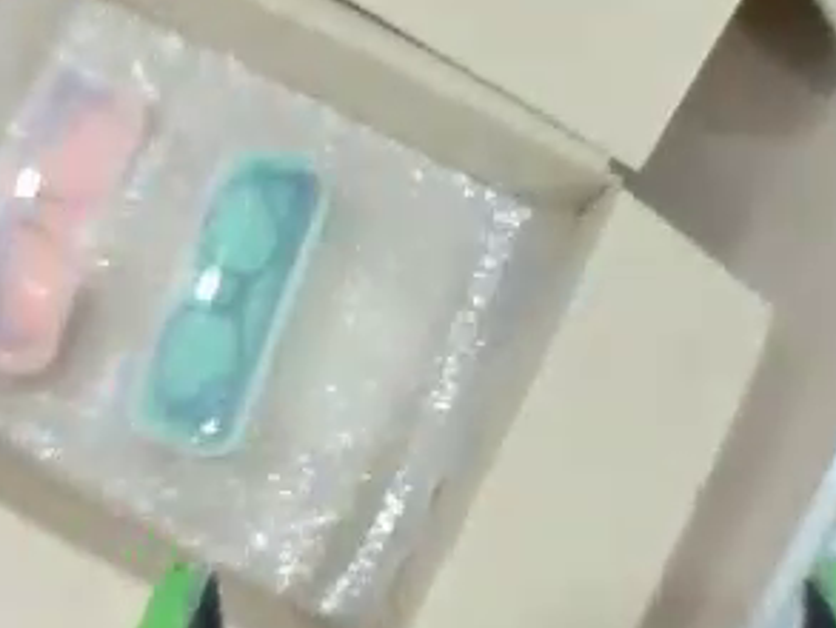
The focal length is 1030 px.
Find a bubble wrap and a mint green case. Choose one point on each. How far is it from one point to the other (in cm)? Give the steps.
Bubble wrap: pixel (312, 509), depth ≈ 51.9 cm
Mint green case: pixel (261, 224), depth ≈ 52.1 cm
Difference across the image ≈ 14.9 cm
Depth difference = 52.1 - 51.9 = 0.2 cm
Distance = sqrt(difference across the image^2 + depth difference^2) = sqrt(14.9^2 + 0.2^2) = 14.9 cm
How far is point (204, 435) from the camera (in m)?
0.51
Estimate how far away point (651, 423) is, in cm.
47.1
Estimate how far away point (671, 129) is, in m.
0.56
